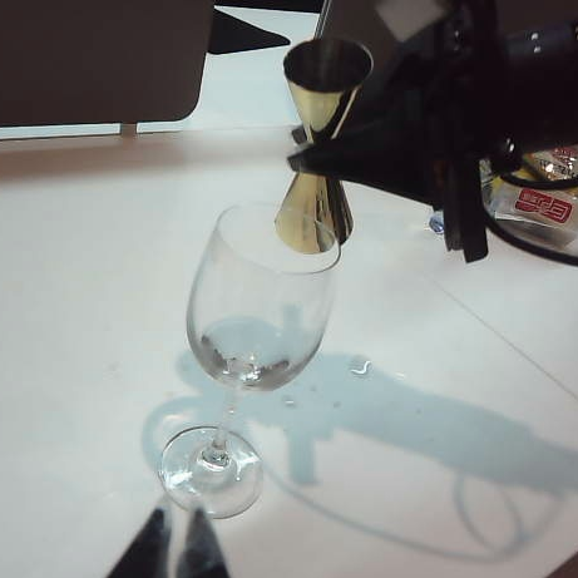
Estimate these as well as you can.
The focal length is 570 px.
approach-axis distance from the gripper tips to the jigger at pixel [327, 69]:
23.5 centimetres
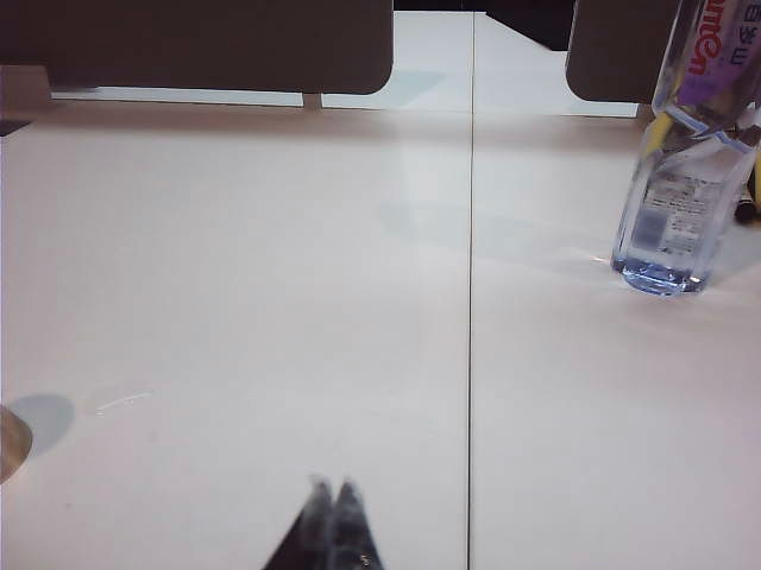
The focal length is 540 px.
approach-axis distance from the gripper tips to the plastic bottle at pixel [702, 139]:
24.1 centimetres
